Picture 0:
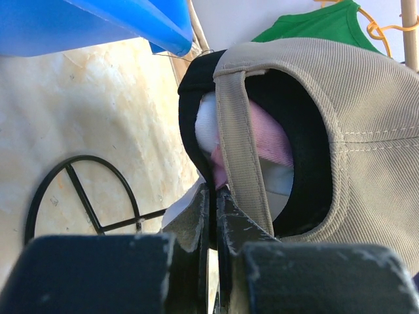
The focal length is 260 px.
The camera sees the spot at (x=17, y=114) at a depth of 0.178 m.
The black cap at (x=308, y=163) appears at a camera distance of 0.123 m.
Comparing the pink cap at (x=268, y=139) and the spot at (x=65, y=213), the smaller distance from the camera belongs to the pink cap at (x=268, y=139).
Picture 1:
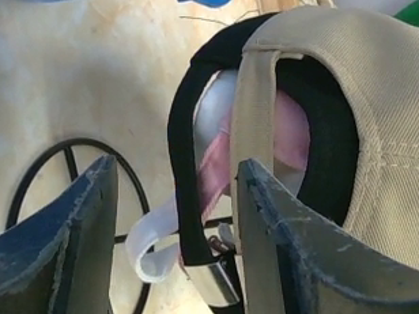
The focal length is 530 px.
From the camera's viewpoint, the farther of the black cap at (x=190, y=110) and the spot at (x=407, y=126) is the black cap at (x=190, y=110).
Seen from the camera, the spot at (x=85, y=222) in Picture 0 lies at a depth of 0.219 m.
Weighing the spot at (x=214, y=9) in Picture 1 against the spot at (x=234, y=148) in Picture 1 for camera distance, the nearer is the spot at (x=234, y=148) in Picture 1.
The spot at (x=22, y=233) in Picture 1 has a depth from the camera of 0.092 m.
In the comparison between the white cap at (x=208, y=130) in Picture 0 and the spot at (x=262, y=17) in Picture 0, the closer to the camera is the white cap at (x=208, y=130) in Picture 0.
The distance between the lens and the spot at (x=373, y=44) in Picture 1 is 0.215 m.
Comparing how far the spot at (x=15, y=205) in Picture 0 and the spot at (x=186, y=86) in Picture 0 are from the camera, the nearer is the spot at (x=186, y=86) in Picture 0.
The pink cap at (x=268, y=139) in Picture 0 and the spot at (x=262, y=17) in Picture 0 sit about 0.764 m from each other.
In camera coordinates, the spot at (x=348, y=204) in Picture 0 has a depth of 0.117 m.
